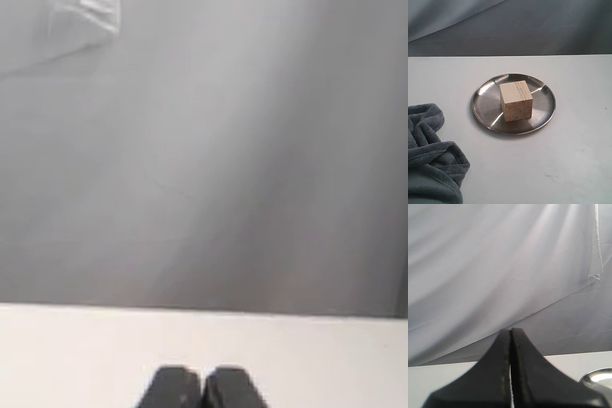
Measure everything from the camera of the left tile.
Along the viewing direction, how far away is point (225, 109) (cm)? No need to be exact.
114 centimetres.
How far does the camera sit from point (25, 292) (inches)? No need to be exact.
48 inches.
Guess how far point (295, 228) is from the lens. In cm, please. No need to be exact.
120 centimetres.
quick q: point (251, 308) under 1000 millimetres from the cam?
No.
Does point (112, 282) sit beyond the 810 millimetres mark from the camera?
Yes.
